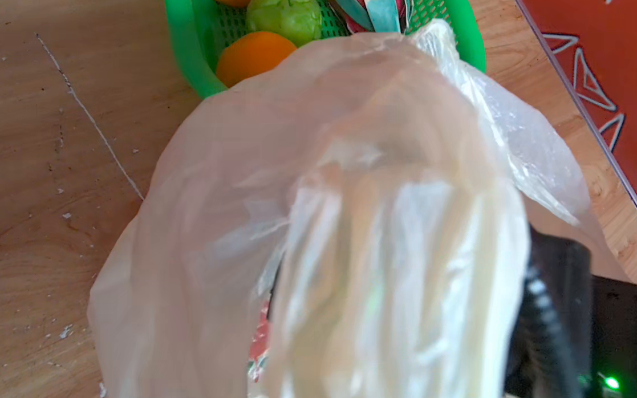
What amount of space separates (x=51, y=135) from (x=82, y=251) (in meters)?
0.087

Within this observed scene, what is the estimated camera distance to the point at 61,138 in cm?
32.4

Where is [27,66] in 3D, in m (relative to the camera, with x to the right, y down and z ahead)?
(-0.221, -0.097, 0.331)

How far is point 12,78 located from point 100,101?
5.7 centimetres

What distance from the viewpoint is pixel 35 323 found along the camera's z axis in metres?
0.290

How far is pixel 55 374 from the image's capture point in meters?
0.285

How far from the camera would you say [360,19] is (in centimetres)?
36.8

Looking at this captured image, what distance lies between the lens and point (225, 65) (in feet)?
1.010

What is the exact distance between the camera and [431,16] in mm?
377

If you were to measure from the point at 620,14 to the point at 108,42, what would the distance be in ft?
2.078

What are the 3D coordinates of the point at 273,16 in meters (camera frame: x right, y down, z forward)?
(-0.035, -0.143, 0.323)

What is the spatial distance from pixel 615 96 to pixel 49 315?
2.338ft

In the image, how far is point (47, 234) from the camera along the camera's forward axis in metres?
0.305

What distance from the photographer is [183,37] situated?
0.266m

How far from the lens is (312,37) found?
0.338 metres

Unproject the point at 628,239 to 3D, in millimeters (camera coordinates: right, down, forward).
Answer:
(414, 52, 458)

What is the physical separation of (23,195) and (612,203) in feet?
2.054
